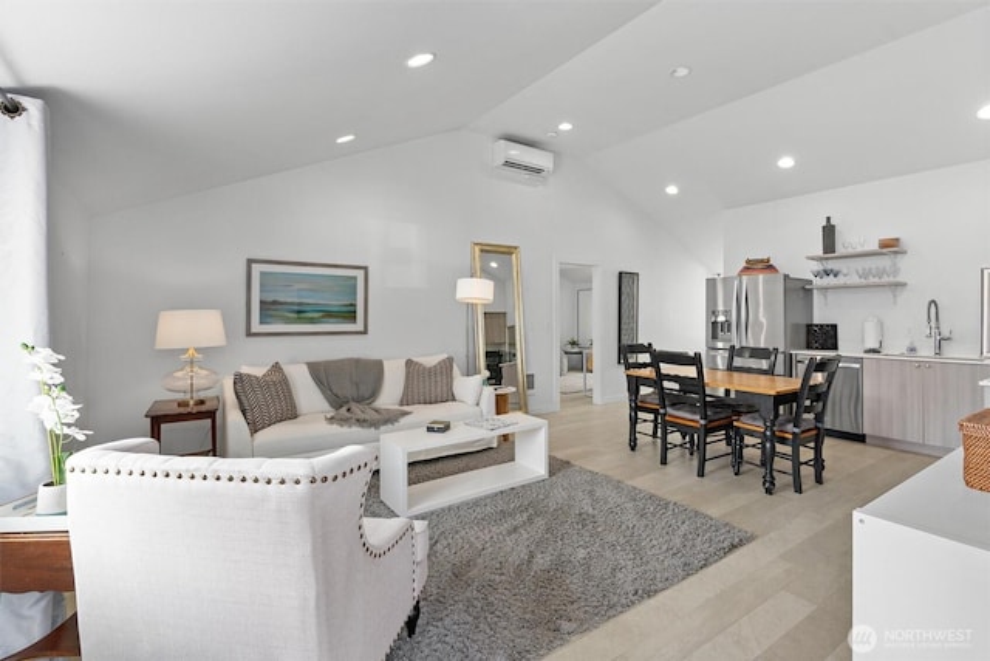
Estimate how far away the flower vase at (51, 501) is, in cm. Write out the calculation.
Endpoints: (51, 482), (51, 515)
Physical span ≈ 10.0 cm
Span in pixels = 515 - 482 = 33 px
Focal length ≈ 480 px
Depth = focal length × physical span / span in pixels = 480 × 10.0 / 33 = 145.5 cm
